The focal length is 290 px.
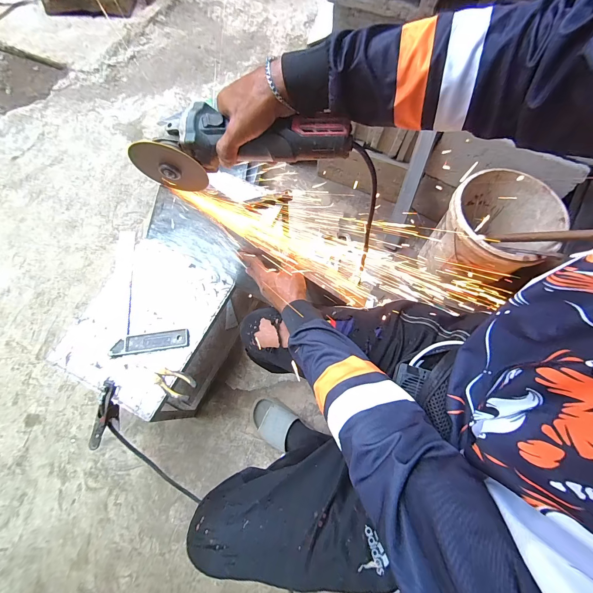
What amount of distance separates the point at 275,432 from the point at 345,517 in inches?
18.59

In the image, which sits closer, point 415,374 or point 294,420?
point 415,374

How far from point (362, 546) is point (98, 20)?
2454mm

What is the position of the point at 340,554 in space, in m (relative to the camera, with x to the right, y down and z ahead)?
(0.055, 0.326, 0.364)

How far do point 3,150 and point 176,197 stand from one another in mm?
1473

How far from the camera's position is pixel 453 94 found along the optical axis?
275 millimetres

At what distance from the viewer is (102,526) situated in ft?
2.618

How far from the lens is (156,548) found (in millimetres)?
787

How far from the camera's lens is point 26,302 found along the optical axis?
3.410ft

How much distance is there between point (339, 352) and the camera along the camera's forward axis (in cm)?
37.5

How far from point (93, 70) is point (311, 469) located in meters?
2.000

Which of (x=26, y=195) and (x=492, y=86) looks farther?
(x=26, y=195)

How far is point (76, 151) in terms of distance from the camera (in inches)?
50.65

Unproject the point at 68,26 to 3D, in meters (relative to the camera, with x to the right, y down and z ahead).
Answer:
(-1.212, -1.432, 1.527)

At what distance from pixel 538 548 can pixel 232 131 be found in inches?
16.64

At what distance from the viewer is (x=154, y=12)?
161.1 cm

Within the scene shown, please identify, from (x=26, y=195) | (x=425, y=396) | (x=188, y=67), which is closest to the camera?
(x=425, y=396)

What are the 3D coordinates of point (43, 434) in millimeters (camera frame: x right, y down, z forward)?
(-789, 429, 897)

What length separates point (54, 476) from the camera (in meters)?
0.861

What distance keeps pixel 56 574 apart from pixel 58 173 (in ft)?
4.631

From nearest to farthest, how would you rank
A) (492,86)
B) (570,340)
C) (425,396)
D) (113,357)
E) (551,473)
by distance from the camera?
(551,473), (570,340), (492,86), (425,396), (113,357)

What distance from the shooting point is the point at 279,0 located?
169.5 cm

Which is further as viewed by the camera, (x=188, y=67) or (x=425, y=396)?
(x=188, y=67)
